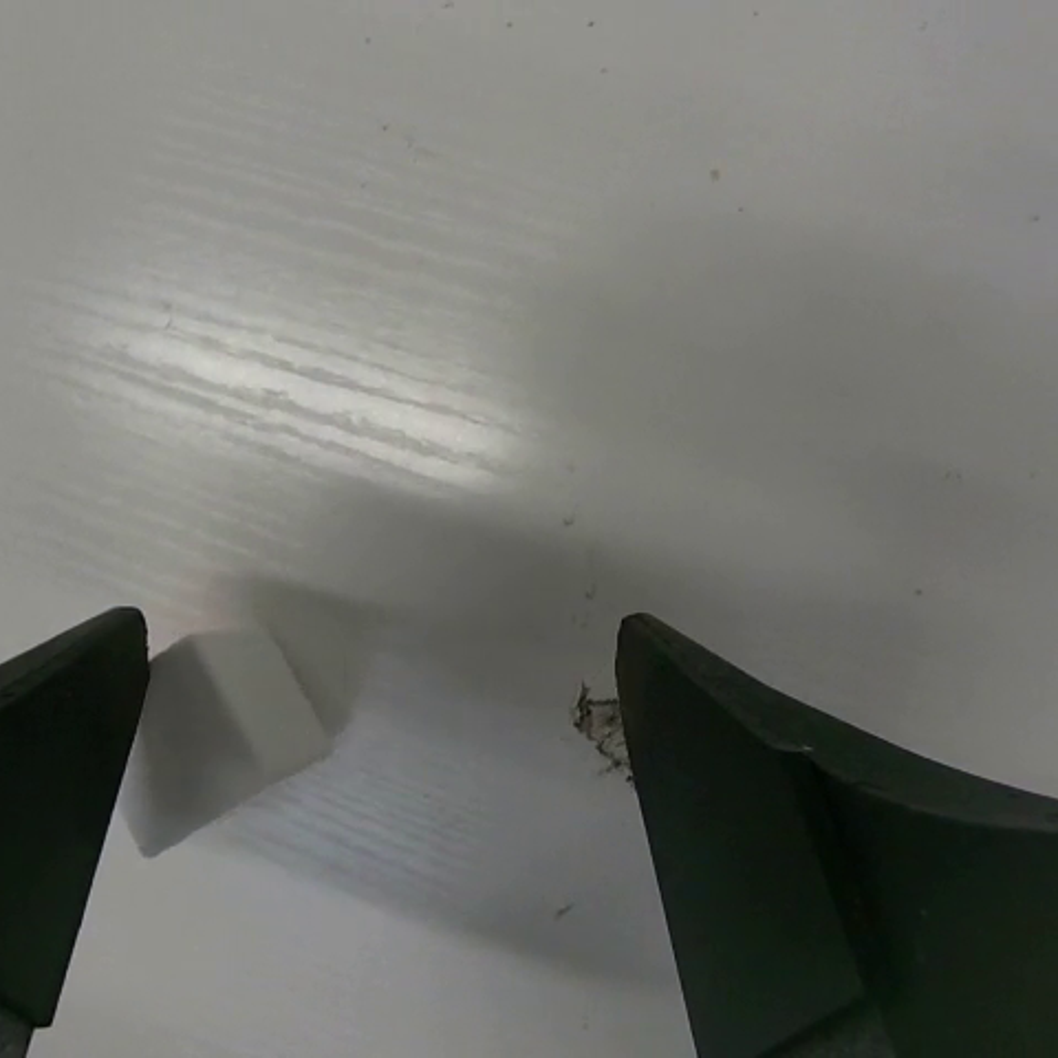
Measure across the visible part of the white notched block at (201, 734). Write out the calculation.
True size ≈ 3.0 cm
Edges: (156, 657), (241, 802)
Apparent size = √((241 - 156)² + (802 - 657)²) = 168 px
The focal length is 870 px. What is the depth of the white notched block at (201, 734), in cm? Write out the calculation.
Depth = focal length × true size / apparent size = 870 × 3.0 / 168 = 15.5 cm
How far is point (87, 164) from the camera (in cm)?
16.9
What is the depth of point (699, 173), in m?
0.151
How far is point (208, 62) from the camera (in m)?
0.163
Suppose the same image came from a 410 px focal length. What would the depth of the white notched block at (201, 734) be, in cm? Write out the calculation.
Depth = focal length × true size / apparent size = 410 × 3.0 / 168 = 7.3 cm
